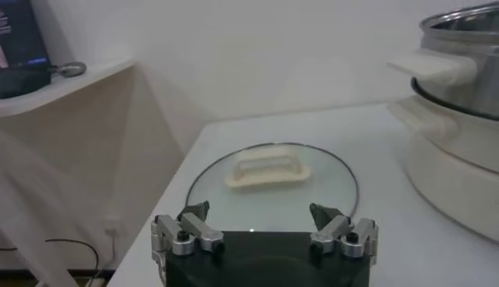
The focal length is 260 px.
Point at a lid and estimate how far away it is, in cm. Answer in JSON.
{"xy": [260, 186], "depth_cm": 41.6}
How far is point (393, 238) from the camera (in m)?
0.294
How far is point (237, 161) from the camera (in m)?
0.407
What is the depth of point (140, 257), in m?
0.328
